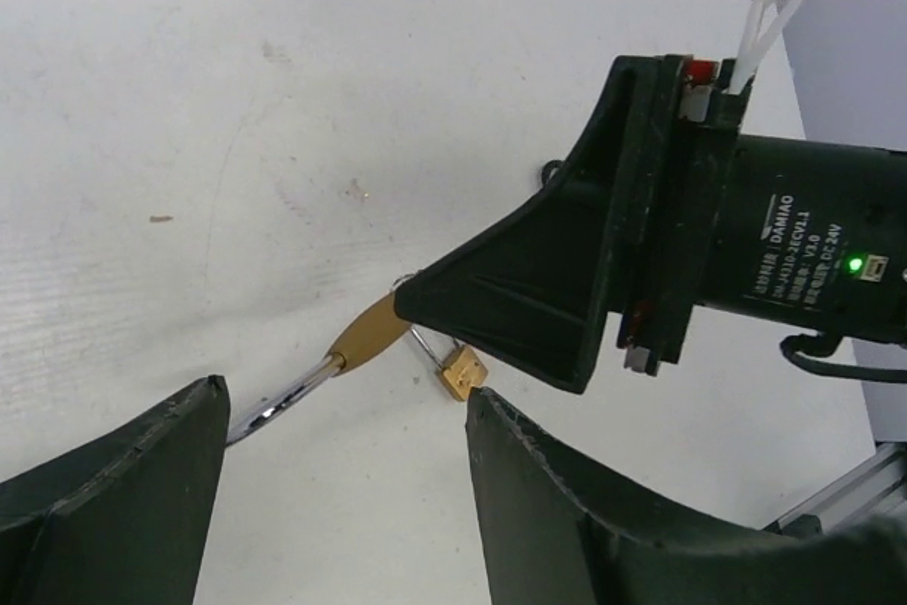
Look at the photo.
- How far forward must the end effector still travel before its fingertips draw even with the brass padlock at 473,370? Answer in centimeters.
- Roughly 17.0 cm ahead of the tips.
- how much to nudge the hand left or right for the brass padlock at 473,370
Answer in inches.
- Should be 3.0 in right.
